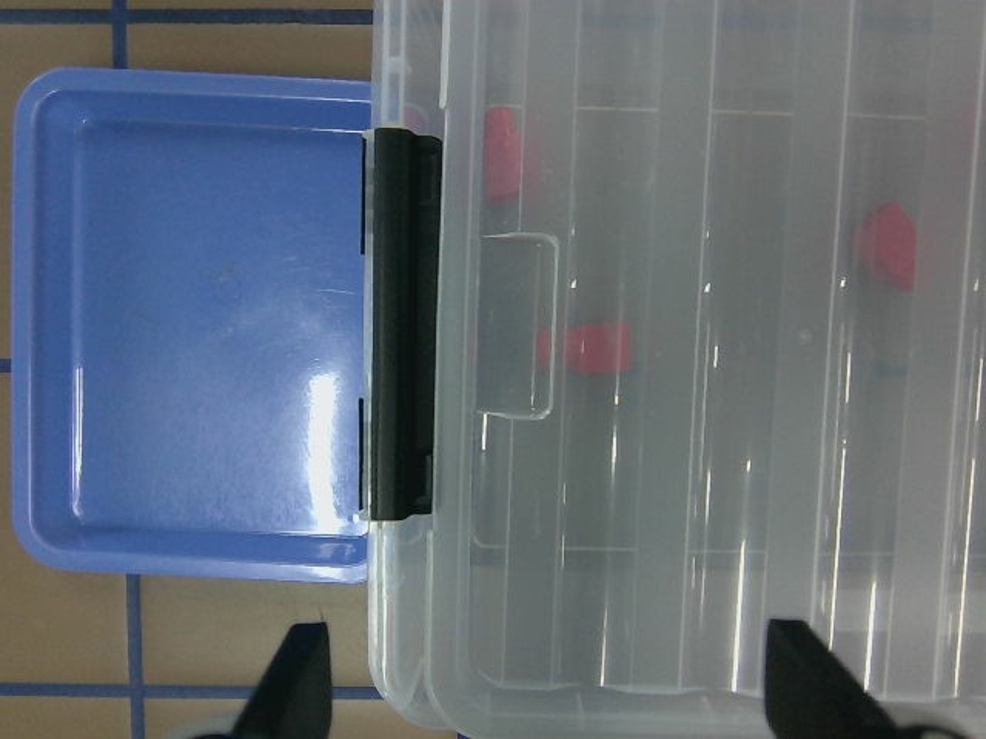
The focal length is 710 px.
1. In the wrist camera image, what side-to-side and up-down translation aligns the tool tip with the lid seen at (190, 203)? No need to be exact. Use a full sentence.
The planar move that aligns the end effector with the lid seen at (190, 203) is 22cm left and 14cm up.
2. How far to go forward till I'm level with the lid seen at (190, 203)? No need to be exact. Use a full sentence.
The approach-axis offset between the TCP and the lid seen at (190, 203) is 35cm.
